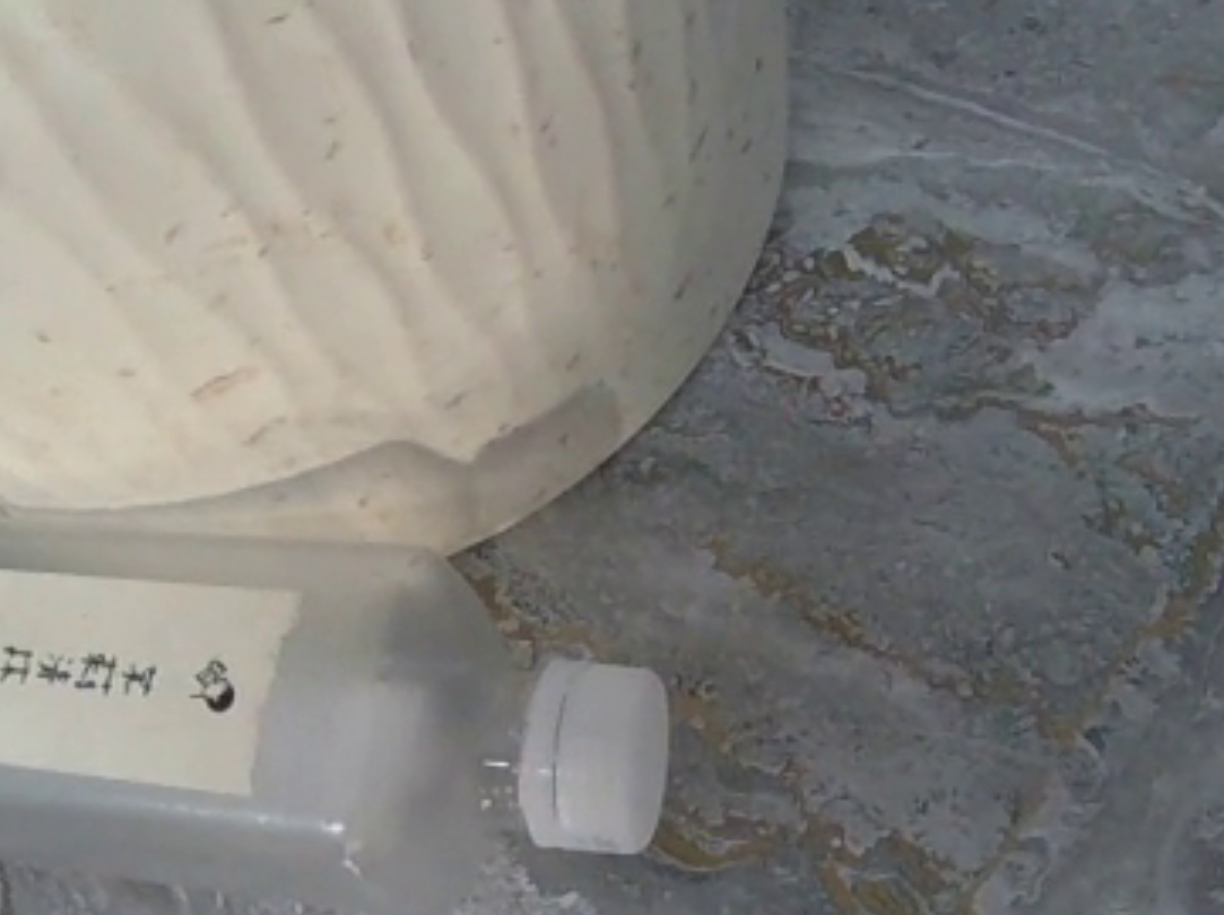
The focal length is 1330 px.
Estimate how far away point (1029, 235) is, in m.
0.27
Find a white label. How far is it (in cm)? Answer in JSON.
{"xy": [59, 672], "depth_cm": 21.3}
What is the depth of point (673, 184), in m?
0.22
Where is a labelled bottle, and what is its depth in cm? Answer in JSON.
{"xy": [272, 720], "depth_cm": 20.0}
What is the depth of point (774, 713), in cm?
24.1
